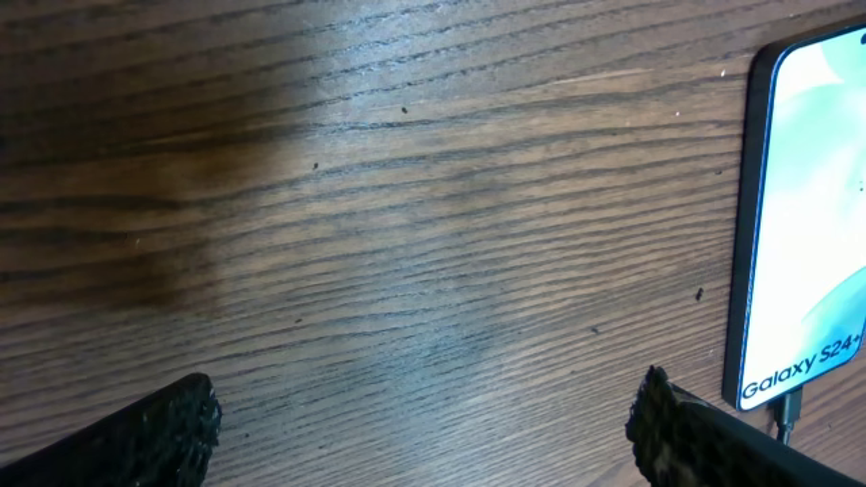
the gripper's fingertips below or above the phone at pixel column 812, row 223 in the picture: Below.
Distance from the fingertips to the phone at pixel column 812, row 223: 16.6 cm.
